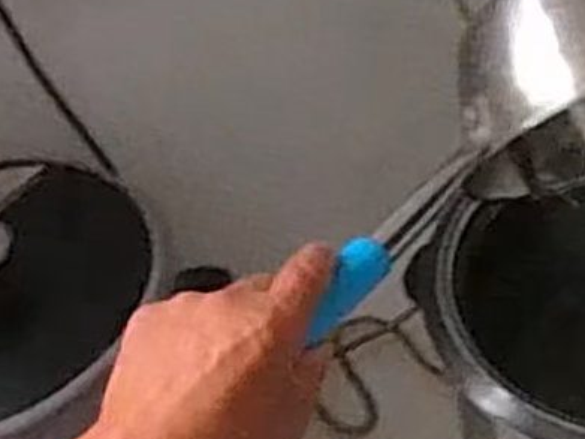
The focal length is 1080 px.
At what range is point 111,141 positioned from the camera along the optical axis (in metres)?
0.858

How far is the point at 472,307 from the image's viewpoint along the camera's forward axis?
0.839 meters

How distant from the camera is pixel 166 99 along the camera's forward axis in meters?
0.867

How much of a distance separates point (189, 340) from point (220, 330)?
0.044 feet

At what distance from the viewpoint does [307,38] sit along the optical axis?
0.873 meters

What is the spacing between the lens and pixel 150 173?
876 millimetres

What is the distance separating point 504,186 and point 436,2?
0.255 metres

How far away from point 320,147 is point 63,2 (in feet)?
0.720

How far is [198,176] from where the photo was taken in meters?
0.890

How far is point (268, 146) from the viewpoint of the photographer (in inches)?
35.22

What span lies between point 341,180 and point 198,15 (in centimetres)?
16.9

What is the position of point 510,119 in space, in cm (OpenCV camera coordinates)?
(11.0, -5.1, 54.6)

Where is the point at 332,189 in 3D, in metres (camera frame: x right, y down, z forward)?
(0.034, -0.024, 0.905)

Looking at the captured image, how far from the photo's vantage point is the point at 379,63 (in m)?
0.877

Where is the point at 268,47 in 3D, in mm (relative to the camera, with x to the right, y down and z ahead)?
(-17, -132, 872)

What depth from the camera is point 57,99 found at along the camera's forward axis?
0.832 m
